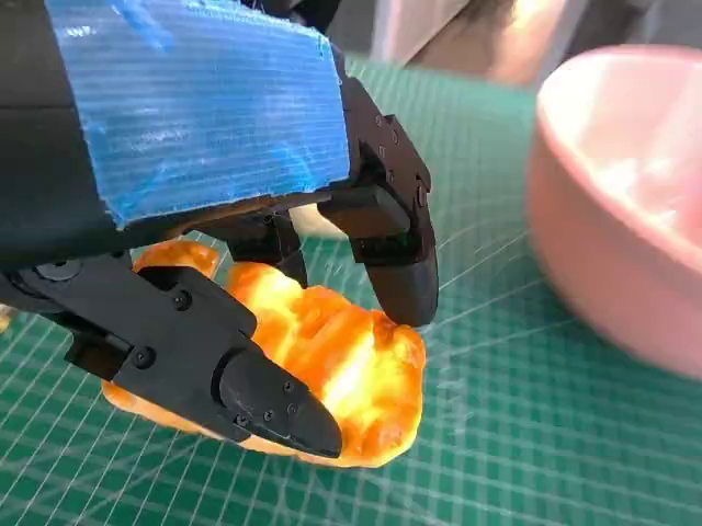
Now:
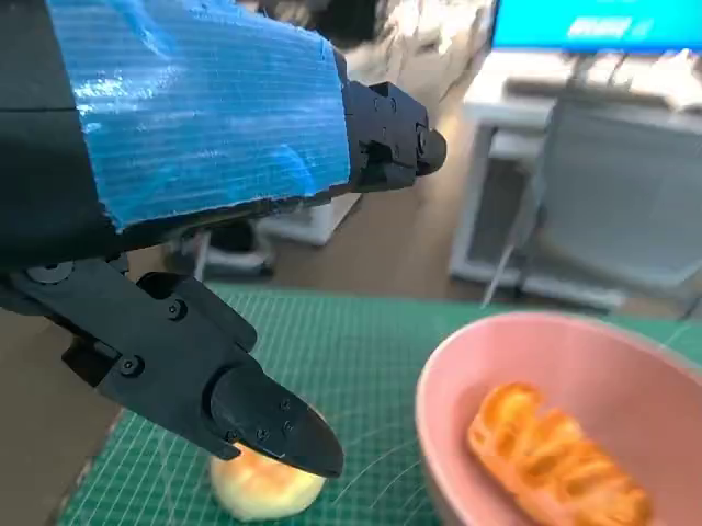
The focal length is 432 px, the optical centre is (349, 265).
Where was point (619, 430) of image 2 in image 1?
out of view
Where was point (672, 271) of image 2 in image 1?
out of view
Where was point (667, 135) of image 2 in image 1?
out of view
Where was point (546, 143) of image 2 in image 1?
out of view
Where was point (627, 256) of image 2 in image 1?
out of view
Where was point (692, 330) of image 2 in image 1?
out of view
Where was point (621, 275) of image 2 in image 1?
out of view
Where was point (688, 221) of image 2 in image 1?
out of view
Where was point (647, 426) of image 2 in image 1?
out of view
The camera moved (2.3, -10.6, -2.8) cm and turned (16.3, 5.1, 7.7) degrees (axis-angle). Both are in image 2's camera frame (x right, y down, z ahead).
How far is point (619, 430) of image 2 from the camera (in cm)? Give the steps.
Match in image 1: out of view, so can't triangulate
Depth: about 30.5 cm
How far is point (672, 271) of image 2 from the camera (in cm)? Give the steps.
Match in image 1: out of view, so can't triangulate
Depth: about 100.9 cm
